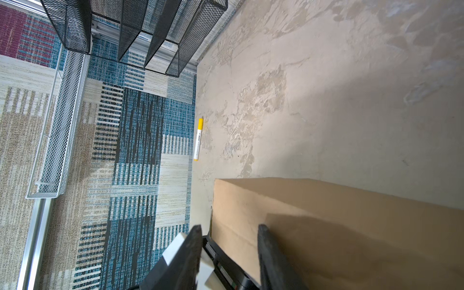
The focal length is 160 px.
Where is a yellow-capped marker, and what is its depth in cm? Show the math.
Location: (200, 121)
Endpoints: (195, 160), (201, 118)
Apparent size = √((201 - 195)² + (160 - 118)²) = 42 px
Real size ≈ 14.2 cm
Distance = focal length · real size / apparent size = 160 · 14.2 / 42 = 54.1 cm
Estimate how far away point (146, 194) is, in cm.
59.5
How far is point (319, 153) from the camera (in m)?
0.226
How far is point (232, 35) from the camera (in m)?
0.462
